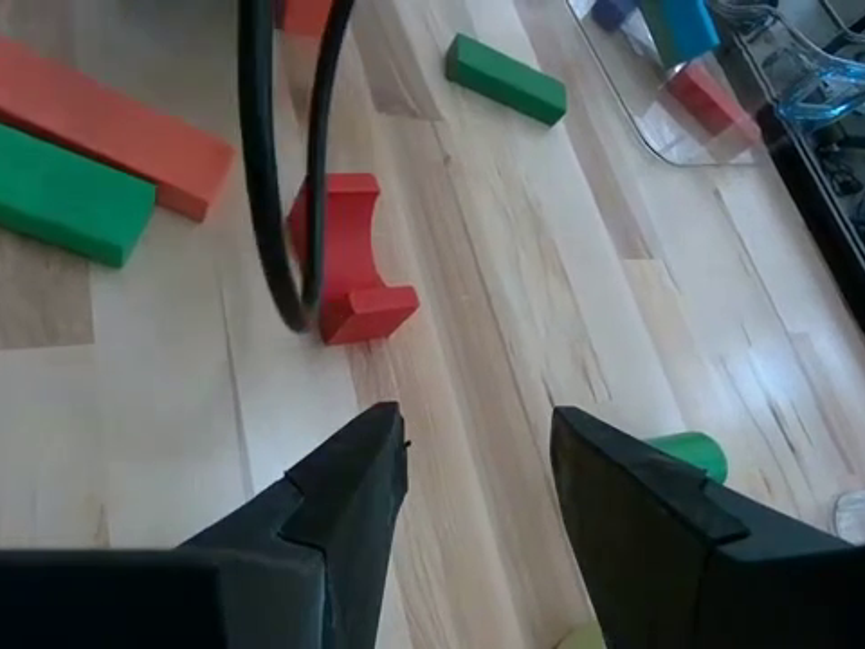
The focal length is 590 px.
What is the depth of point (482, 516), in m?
0.23
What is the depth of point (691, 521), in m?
0.06
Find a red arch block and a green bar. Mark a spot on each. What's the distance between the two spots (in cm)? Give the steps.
Red arch block: pixel (368, 307), depth ≈ 20.8 cm
Green bar: pixel (483, 71), depth ≈ 32.3 cm
Difference across the image ≈ 14.5 cm
Depth difference = 32.3 - 20.8 = 11.5 cm
Distance = √(difference across the image² + depth difference²) = √(14.5² + 11.5²) = 18.5 cm
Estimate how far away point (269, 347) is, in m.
0.22
